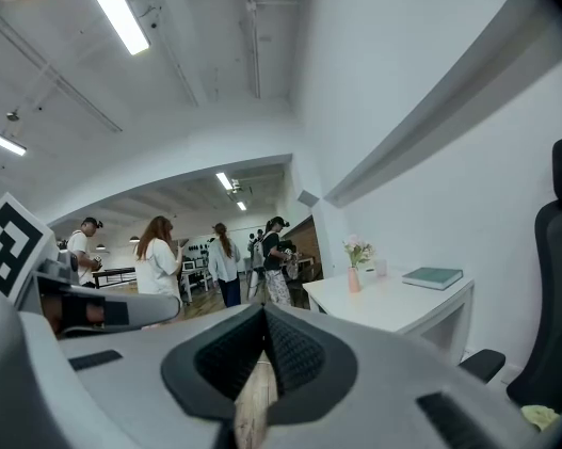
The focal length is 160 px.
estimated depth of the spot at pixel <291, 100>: 6.3 feet
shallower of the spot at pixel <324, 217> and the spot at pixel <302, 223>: The spot at pixel <324, 217>
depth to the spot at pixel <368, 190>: 3.8 feet
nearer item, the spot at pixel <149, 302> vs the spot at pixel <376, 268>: The spot at pixel <149, 302>
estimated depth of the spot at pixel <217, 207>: 17.1 feet
